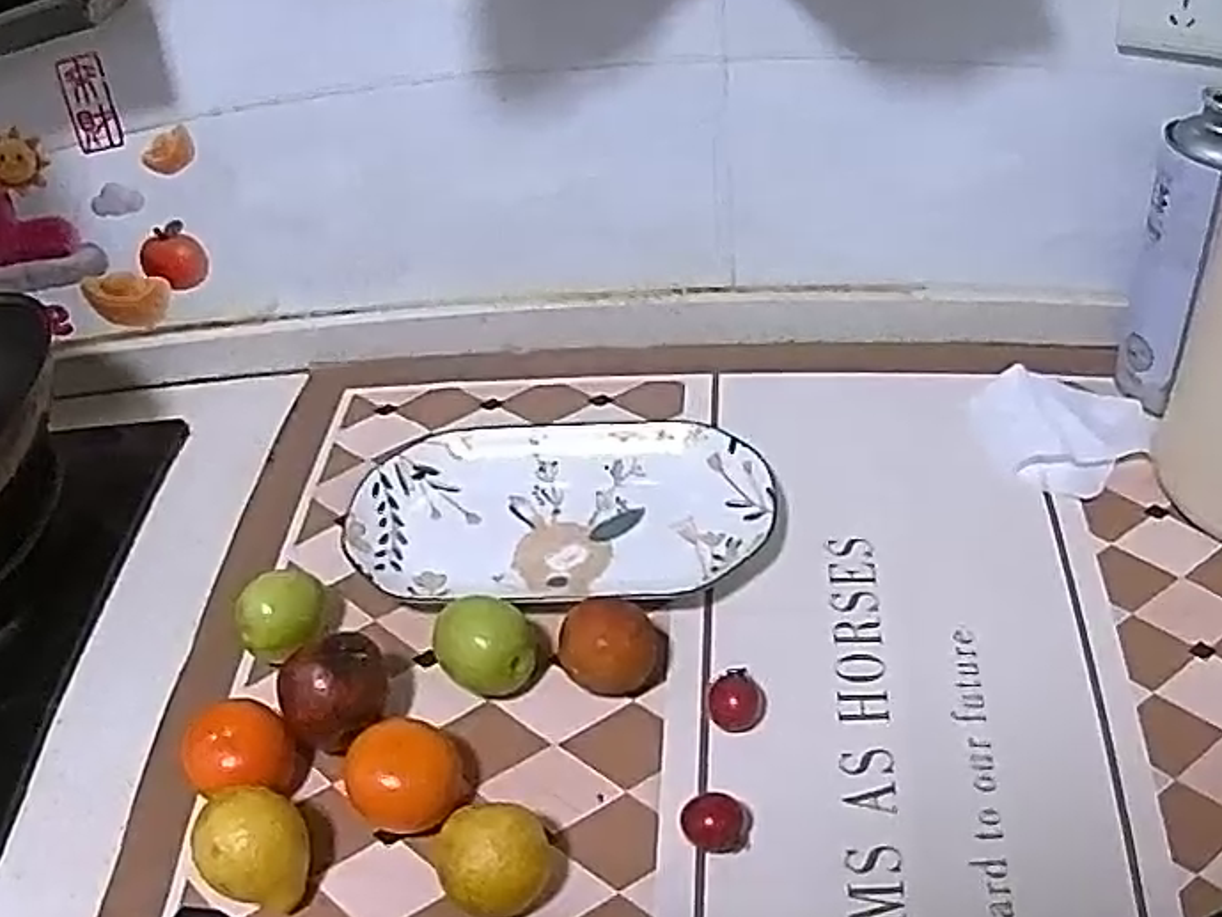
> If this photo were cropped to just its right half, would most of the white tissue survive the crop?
Yes
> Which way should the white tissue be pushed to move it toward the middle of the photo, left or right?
Left
